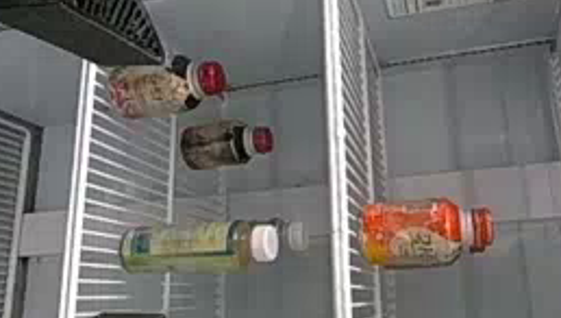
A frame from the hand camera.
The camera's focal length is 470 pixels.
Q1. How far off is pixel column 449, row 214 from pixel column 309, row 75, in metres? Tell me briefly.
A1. Somewhere around 0.442m.

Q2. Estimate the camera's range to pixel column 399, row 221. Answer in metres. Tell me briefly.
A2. Depth: 0.453m.

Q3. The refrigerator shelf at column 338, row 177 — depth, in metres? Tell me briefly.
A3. I'd say 0.422m.

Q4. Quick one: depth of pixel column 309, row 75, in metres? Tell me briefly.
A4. Close to 0.824m.

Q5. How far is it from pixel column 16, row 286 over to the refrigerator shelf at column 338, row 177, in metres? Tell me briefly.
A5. 0.786m or so.

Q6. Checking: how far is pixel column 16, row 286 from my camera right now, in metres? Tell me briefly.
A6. Close to 0.936m.

